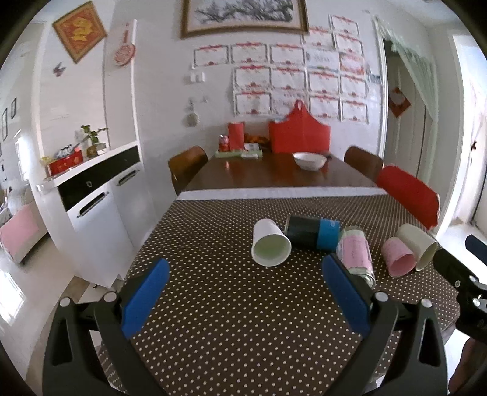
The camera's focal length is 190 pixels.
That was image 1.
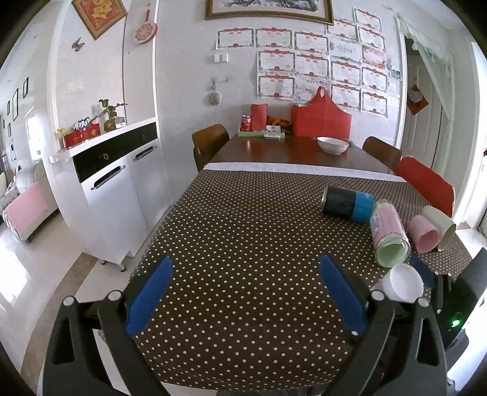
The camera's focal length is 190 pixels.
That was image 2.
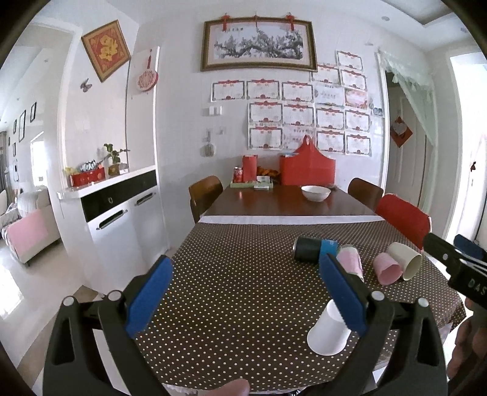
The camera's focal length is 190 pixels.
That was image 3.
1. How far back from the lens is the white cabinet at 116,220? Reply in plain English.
The camera sees the white cabinet at 116,220 at a depth of 1037 mm.
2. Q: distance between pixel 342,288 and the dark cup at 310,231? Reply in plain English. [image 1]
The actual distance between pixel 342,288 and the dark cup at 310,231 is close to 286 mm.
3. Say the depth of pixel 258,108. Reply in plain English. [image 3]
The z-distance from the camera to pixel 258,108 is 1370 mm.
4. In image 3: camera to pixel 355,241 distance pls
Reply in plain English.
The distance between the lens and pixel 355,241 is 552 mm.
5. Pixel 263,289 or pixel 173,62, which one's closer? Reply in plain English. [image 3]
In the comparison between pixel 173,62 and pixel 263,289, the closer to the camera is pixel 263,289.
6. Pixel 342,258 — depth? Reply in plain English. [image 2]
Along the camera's viewing axis, pixel 342,258 is 282 mm out.
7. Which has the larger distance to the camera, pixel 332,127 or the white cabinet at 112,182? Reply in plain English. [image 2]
Of pixel 332,127 and the white cabinet at 112,182, the one farther from the camera is pixel 332,127.
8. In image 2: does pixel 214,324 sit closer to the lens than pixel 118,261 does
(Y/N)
Y
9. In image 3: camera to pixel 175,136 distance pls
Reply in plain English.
The estimated depth of pixel 175,136 from the camera is 1491 mm.
